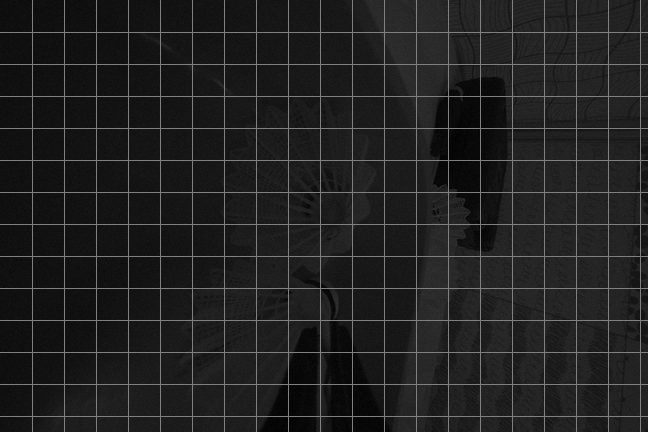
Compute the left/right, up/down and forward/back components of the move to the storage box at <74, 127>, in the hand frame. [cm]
left: 6.8 centimeters; up: 7.1 centimeters; forward: 1.0 centimeters
